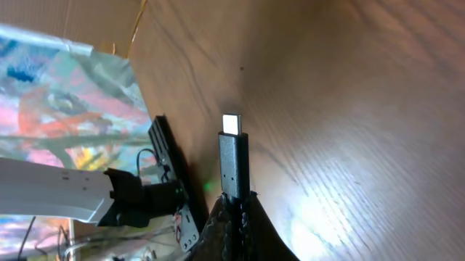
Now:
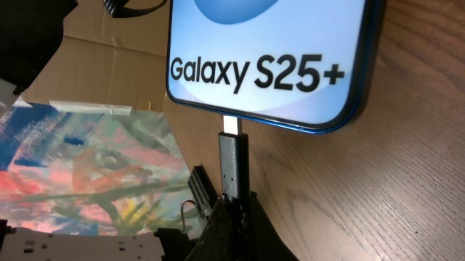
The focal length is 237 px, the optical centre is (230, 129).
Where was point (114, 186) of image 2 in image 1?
[69, 133]
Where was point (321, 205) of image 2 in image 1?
[276, 156]
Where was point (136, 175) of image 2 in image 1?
[95, 123]
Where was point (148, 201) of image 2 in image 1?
[107, 152]
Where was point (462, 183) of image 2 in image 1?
[404, 138]
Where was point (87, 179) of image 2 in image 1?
[37, 121]
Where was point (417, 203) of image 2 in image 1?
[363, 156]
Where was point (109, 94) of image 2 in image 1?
[66, 27]
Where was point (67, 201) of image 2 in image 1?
[12, 143]
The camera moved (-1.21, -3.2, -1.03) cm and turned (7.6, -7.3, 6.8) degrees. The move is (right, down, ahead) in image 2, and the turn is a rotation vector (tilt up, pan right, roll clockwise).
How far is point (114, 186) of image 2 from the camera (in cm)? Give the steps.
Match in image 1: (69, 133)
Lens distortion: small
Corrected for the turn = (69, 133) rotated by (-7.6, 7.3, -6.8) degrees = (111, 180)
Shift in y = 180 - 186 = -6 px, too small to triangulate
Depth ≈ 101.6 cm
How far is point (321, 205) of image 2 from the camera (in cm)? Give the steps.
Match in image 1: (276, 156)
Lens distortion: small
Corrected for the turn = (276, 156) rotated by (-7.6, 7.3, -6.8) degrees = (315, 182)
Shift in y = 182 - 205 = -23 px
Pixels from centre = 182 - 129 = 53 px
Depth = (focal length × move down - pixels from centre × move ahead) / shift = (237 × (-3.2) - 53 × (-1.03)) / (-23) = (-758.4 - (-54.59)) / (-23) = -703.81 / (-23) = 30.6 cm
